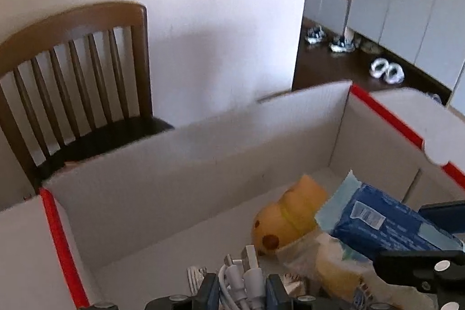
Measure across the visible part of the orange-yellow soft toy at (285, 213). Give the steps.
Physical size ≈ 3.6 cm
Edges: (276, 202), (303, 235)
Size in the image = √((303 - 276)² + (235 - 202)²) = 43 px
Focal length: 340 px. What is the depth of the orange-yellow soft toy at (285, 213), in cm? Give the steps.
Depth = focal length × physical size / size in the image = 340 × 3.6 / 43 = 28.5 cm
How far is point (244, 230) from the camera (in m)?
0.31
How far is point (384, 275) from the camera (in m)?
0.14
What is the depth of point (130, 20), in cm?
74.3
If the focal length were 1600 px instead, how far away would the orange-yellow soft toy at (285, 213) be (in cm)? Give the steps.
Depth = focal length × physical size / size in the image = 1600 × 3.6 / 43 = 134.0 cm
